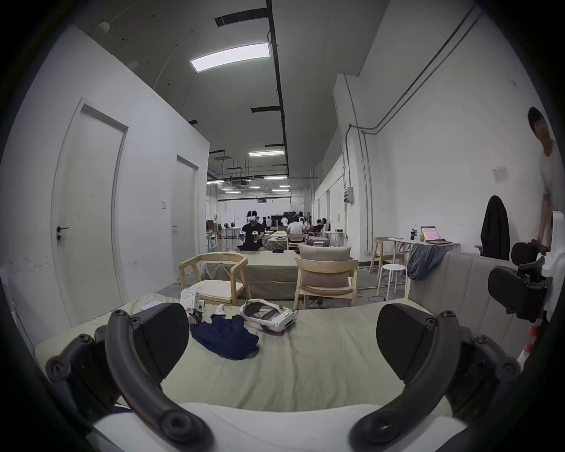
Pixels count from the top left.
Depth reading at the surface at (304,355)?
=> I'd estimate 0.53 m.
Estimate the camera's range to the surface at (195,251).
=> The surface at (195,251) sits about 3.22 m away.
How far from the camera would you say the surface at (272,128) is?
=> Estimated at 6.57 m.
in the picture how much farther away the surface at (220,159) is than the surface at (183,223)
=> Around 6.12 m, I think.
